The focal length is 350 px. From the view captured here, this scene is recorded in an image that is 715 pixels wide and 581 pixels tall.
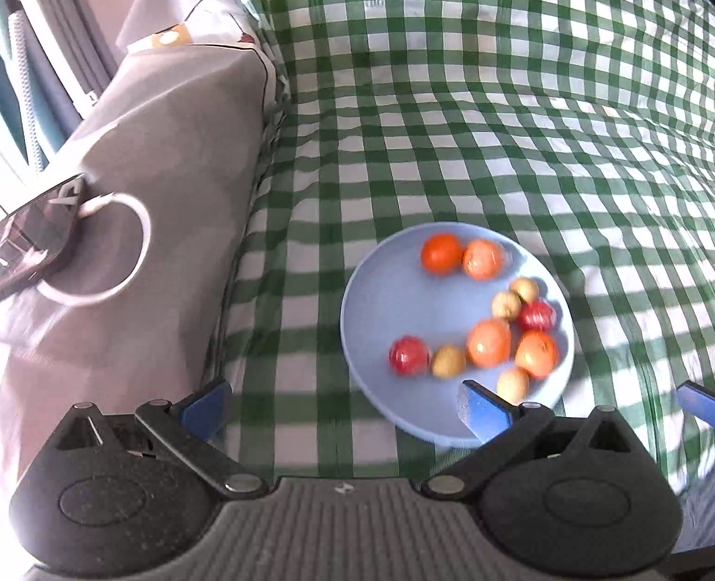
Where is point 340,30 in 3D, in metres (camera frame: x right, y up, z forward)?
(-0.022, 0.394, 0.414)

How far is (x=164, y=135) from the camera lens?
0.224 meters

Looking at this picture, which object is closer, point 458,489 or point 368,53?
point 458,489

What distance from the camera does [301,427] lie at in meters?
0.238

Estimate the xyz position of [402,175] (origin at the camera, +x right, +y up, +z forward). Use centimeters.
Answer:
(5.1, 13.1, 37.6)

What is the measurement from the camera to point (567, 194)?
1.159ft

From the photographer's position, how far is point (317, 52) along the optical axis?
438mm

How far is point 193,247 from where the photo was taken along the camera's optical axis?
0.754 ft

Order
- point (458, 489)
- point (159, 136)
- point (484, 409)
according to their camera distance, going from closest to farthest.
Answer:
point (458, 489), point (484, 409), point (159, 136)

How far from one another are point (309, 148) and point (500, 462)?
1.370ft

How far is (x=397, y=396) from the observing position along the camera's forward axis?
23.7 centimetres

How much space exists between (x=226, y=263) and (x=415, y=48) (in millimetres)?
439

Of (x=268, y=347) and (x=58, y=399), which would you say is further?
(x=268, y=347)

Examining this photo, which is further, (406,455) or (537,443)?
(406,455)

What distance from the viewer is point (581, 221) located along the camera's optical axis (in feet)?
1.092

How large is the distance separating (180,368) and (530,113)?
0.553 meters

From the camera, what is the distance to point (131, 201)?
0.161m

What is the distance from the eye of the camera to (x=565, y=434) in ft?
0.258

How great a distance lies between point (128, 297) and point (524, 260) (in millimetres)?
308

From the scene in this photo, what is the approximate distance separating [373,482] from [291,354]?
0.217 meters

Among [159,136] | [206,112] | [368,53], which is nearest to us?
[159,136]

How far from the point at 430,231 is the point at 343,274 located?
87 mm

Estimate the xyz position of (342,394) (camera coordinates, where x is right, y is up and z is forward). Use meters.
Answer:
(-0.011, -0.078, 0.252)
